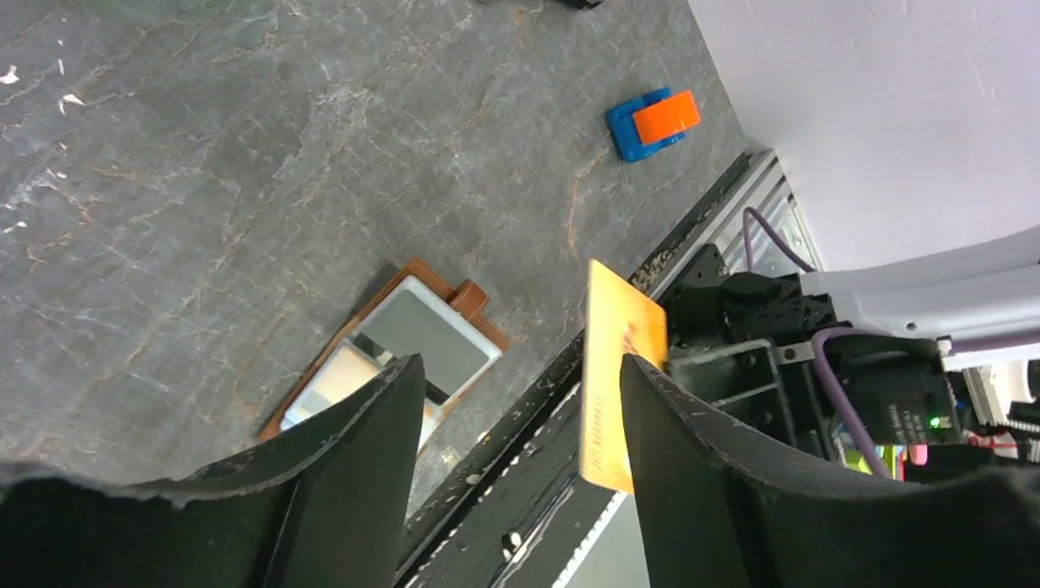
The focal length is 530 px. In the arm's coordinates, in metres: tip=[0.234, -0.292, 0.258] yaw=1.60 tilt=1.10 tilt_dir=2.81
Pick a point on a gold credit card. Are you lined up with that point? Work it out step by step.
Gold credit card: at (626, 327)
Spot straight below the gripper: (308, 354)
Offset right in the picture ≈ 0.070 m
Offset up in the picture ≈ 0.012 m
Picture right, in the arm's axes = (cos(yaw), sin(yaw)) = (cos(1.60), sin(1.60)) = (-0.029, 1.000)
Picture up, in the arm's axes = (-sin(yaw), cos(yaw)) = (-1.000, -0.029)
Move = offset right × picture right + offset up × picture up = 0.070 × (-0.029, 1.000) + 0.012 × (-1.000, -0.029) = (-0.014, 0.070) m
Goal = tip + move = (0.234, -0.292) + (-0.014, 0.070) = (0.220, -0.222) m
Distance to move = √((-0.014)² + 0.070²) = 0.071 m
Lined up (within 0.02 m)? 0.071 ≥ 0.02, so no
